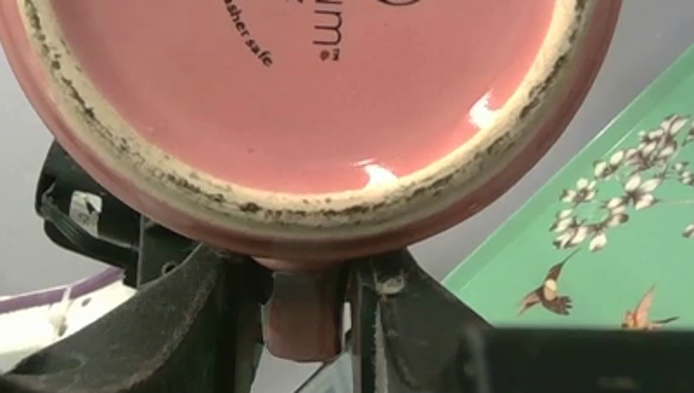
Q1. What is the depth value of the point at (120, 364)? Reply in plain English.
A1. Relative to the camera, the point at (120, 364) sits at a depth of 74 millimeters.

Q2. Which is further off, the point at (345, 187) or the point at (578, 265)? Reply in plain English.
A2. Looking at the point at (345, 187) and the point at (578, 265), the one further back is the point at (578, 265).

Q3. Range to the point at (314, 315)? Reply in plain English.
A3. From the viewpoint of this photo, the point at (314, 315) is 125 millimeters away.

